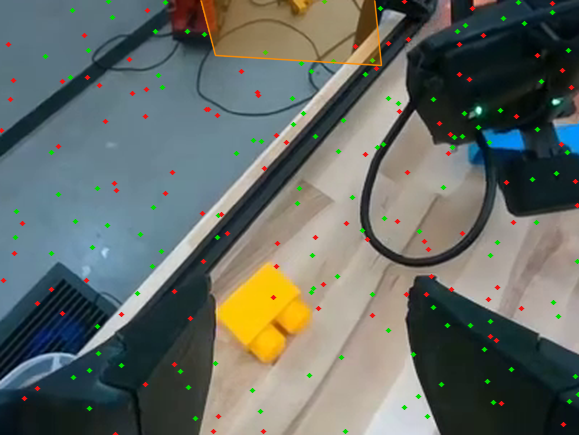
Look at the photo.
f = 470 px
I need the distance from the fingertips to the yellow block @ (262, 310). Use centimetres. 27.8 cm.
